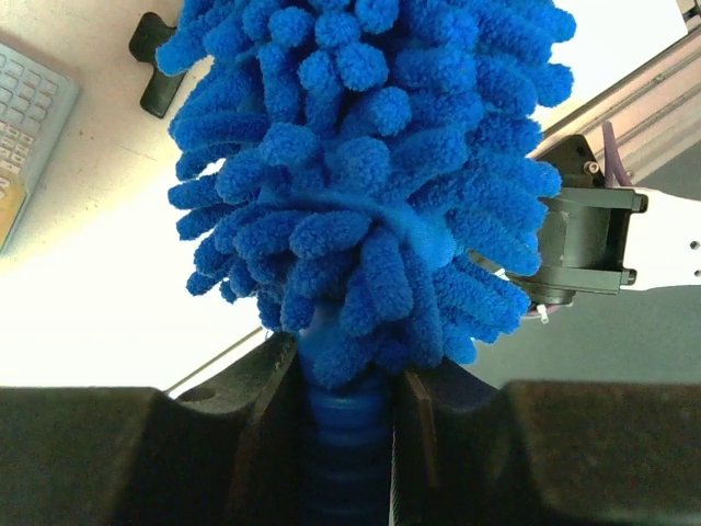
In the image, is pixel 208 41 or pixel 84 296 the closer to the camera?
pixel 208 41

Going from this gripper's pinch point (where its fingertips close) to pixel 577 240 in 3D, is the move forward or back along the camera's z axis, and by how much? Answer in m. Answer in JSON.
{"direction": "forward", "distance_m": 0.122}

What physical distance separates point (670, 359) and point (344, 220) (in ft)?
1.742

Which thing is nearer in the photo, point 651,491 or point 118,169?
point 651,491

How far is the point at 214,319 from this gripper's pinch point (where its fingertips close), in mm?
278

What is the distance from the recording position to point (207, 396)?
0.075 m

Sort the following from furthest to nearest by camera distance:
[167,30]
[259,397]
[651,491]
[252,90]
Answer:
[167,30] > [252,90] > [259,397] > [651,491]

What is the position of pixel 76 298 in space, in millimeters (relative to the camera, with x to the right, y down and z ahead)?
(-242, 32, 376)

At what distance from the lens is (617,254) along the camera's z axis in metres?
0.270

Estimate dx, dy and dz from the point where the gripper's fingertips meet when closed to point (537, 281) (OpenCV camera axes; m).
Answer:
(0.125, -0.006, 0.135)

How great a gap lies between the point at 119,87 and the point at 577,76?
405mm

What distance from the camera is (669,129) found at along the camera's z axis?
419 mm

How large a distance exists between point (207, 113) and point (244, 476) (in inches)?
3.00

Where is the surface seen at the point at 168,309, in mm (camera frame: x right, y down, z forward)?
(-166, 43, 389)

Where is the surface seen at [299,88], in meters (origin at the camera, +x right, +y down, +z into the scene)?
(-0.011, -0.036, 0.089)

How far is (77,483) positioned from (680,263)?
320mm

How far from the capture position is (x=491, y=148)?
3.69 inches

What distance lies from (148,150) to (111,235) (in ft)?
0.263

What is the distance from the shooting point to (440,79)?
0.265 ft

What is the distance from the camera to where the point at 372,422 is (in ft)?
0.315

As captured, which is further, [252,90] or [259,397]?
[252,90]

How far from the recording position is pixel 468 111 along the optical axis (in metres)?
0.085

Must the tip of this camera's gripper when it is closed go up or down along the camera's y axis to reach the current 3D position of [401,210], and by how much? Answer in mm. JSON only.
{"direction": "up", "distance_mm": 29}

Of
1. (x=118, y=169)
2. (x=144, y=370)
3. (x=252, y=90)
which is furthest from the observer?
(x=144, y=370)

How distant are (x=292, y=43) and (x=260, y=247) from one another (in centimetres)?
4.1

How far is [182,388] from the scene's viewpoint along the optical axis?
1.327 ft

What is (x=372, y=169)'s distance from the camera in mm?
83
